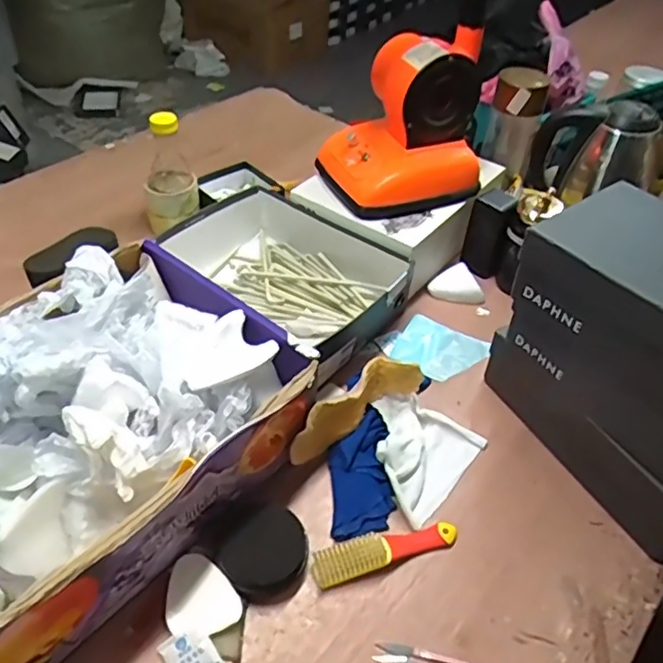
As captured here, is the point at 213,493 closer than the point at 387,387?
Yes

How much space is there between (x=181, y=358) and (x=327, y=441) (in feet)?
0.623

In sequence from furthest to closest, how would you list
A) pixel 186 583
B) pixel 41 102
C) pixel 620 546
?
1. pixel 41 102
2. pixel 620 546
3. pixel 186 583

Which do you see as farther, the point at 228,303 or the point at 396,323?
the point at 396,323

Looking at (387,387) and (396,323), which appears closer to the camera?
(387,387)

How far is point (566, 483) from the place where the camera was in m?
0.727

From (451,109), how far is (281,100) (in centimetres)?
55.7

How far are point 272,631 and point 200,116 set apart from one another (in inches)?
39.34

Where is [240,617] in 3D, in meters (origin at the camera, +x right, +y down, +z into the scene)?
(-0.086, 0.270, 0.591)

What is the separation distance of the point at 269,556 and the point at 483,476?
0.272m

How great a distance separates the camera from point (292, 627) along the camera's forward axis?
604mm

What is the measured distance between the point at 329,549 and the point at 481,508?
7.26 inches

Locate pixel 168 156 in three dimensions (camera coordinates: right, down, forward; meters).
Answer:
(-0.251, -0.271, 0.965)

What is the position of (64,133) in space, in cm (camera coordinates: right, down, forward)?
(-106.5, -79.0, 249.1)

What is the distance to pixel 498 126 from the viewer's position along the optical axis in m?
1.023

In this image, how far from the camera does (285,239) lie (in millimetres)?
996

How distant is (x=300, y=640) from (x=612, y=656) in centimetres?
29.7

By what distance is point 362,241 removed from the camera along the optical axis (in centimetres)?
89.9

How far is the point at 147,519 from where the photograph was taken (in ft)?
1.730

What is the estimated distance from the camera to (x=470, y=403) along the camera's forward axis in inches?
31.62

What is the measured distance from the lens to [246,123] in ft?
4.194

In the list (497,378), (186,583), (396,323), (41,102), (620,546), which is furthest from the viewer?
(41,102)

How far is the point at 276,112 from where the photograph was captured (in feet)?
4.268
